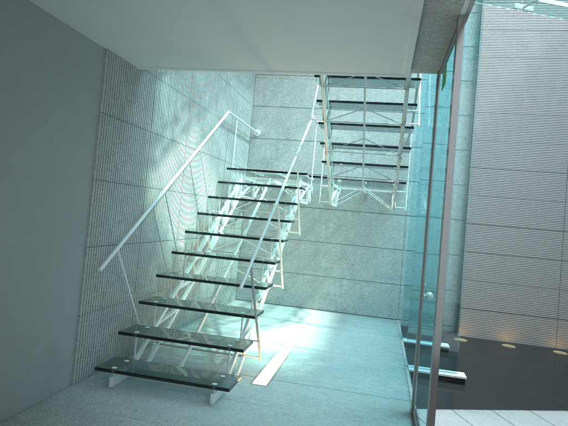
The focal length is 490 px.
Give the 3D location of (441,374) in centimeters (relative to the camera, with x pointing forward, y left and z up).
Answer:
(374, -120, -135)

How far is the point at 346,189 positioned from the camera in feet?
19.3

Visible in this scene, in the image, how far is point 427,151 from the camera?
3327 millimetres

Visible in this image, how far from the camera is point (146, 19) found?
95.6 inches

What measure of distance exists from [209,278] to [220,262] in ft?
5.73

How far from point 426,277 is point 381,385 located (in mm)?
1062

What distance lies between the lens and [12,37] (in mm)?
2230

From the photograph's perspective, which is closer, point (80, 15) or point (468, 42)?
point (80, 15)

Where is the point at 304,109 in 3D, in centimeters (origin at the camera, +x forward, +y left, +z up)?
(604, -25, 106)

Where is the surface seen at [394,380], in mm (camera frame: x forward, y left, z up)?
(3480, -783, -1308)

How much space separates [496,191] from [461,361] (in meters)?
1.99

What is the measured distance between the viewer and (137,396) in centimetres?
280

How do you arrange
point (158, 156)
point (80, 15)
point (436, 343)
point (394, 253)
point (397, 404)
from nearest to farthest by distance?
point (436, 343), point (80, 15), point (397, 404), point (158, 156), point (394, 253)

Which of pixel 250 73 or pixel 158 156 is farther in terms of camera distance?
pixel 250 73

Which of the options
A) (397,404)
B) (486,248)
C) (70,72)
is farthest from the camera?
(486,248)

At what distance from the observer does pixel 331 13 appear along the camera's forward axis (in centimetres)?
216

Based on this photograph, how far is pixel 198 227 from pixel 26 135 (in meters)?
2.40

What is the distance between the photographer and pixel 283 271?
598 centimetres

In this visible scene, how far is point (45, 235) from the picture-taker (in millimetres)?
2560

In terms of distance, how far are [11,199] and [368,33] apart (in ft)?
6.10

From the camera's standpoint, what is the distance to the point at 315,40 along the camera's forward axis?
99.0 inches

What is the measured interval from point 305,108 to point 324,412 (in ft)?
13.1

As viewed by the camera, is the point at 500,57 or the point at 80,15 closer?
the point at 80,15
